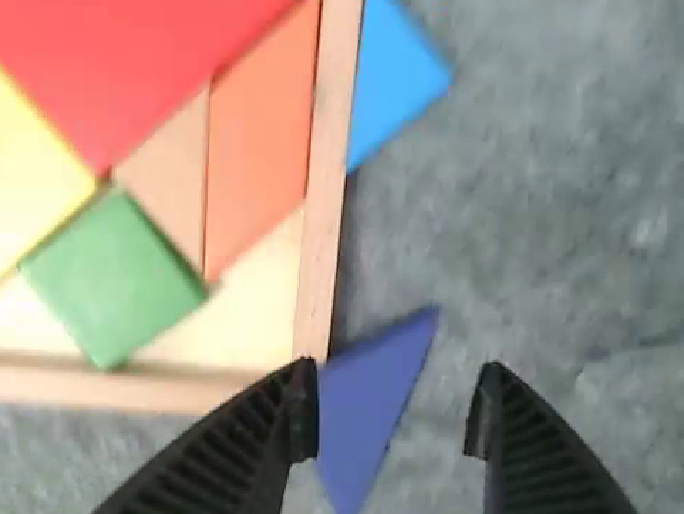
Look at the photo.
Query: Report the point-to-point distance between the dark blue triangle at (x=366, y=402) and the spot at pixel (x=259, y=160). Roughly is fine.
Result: Approximately 7 centimeters.
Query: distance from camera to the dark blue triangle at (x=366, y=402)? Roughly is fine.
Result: The camera is 18 centimeters from the dark blue triangle at (x=366, y=402).
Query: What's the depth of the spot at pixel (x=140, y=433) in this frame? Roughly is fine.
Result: The spot at pixel (x=140, y=433) sits about 19 centimeters away.
